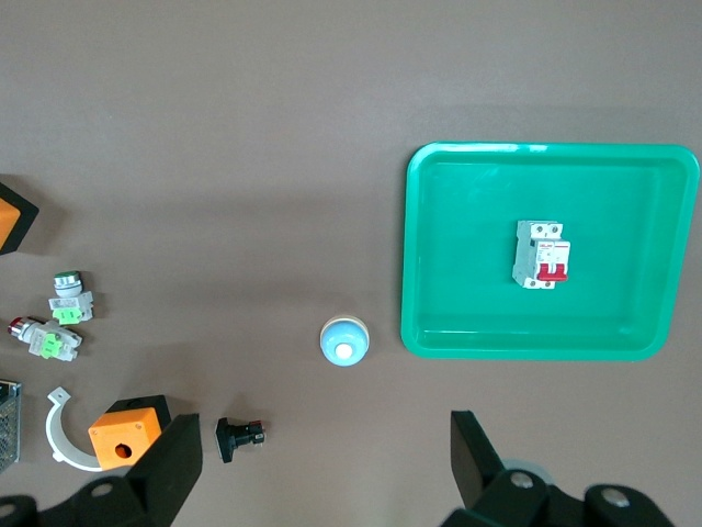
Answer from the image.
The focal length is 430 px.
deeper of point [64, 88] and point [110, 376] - point [110, 376]
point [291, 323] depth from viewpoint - 22 inches
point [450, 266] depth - 21 inches
